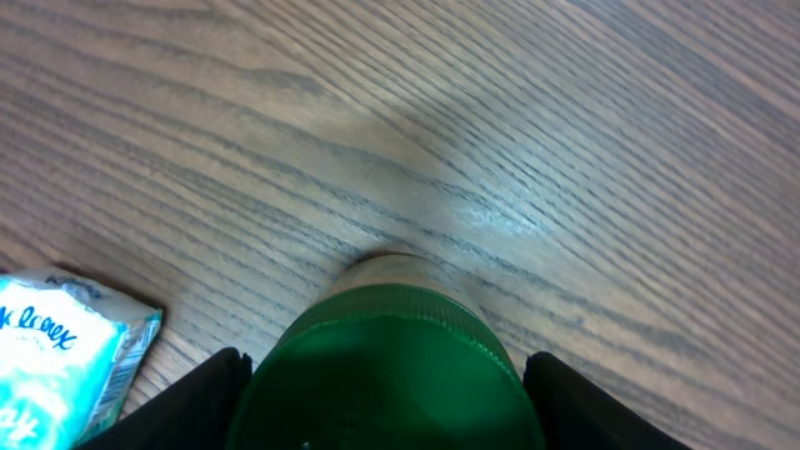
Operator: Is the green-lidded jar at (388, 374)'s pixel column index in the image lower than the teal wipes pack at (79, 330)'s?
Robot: no
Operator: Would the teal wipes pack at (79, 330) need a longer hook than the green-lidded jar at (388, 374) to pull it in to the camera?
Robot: yes
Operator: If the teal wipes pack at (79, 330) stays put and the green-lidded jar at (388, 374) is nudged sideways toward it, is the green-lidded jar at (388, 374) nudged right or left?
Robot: left
